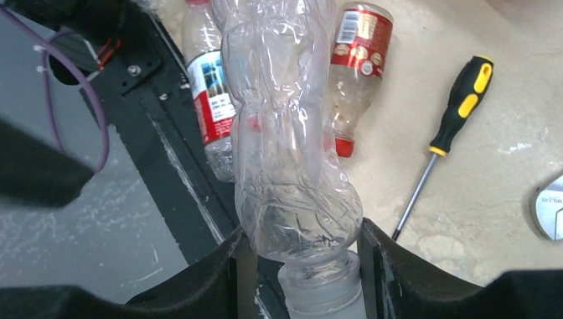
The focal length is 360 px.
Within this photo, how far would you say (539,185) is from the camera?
13.04 inches

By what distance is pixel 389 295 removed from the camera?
0.276 ft

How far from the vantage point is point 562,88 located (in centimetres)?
33.5

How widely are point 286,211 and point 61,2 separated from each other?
0.372m

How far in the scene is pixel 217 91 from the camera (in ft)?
1.193

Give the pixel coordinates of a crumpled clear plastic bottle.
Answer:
[280,119]

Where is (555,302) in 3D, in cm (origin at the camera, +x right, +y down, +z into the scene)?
(2.5, 1.3, 3.1)

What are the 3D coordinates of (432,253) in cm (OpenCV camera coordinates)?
(15.0, 9.3, 35.2)

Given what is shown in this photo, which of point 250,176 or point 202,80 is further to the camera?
point 202,80

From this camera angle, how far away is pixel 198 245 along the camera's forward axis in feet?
1.368

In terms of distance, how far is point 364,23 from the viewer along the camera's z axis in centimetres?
34.3

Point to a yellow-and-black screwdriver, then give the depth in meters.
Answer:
(454, 119), 0.340 meters

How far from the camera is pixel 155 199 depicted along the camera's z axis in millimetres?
439

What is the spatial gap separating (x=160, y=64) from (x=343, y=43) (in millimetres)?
234

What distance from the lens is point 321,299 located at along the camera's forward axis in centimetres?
12.2

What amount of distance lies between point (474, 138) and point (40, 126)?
534mm

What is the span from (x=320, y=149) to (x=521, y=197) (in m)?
0.303

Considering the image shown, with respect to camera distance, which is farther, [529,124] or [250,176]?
[529,124]
